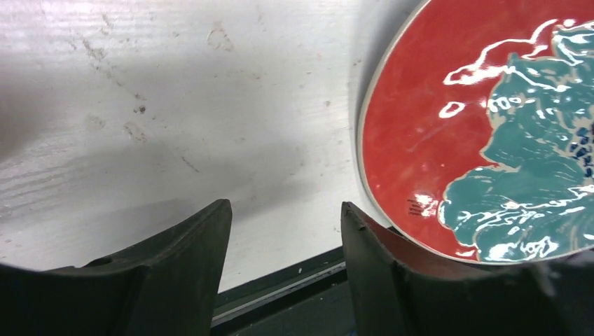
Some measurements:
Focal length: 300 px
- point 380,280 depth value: 3.0 inches.
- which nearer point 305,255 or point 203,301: Point 203,301.
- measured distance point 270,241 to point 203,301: 3.6 inches.
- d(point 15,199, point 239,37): 4.8 inches.
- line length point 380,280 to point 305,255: 5.7 inches.
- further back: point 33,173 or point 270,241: Point 270,241.
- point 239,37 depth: 5.8 inches.
